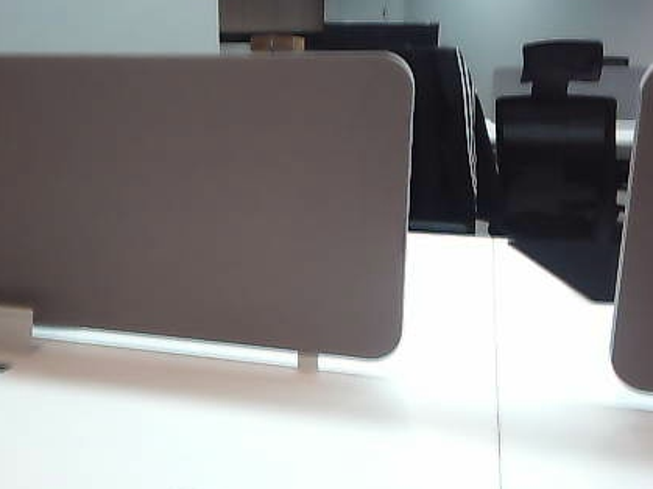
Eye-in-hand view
The spot at pixel (x=585, y=13) lies at roughly 16.9 ft from the camera.
Looking at the spot at pixel (x=607, y=7) and the spot at pixel (x=5, y=5), the one further back is the spot at pixel (x=607, y=7).
Of the spot at pixel (x=497, y=39) and the spot at pixel (x=192, y=154), the camera is closer to the spot at pixel (x=192, y=154).
The spot at pixel (x=463, y=323) is at a depth of 3.2 ft.
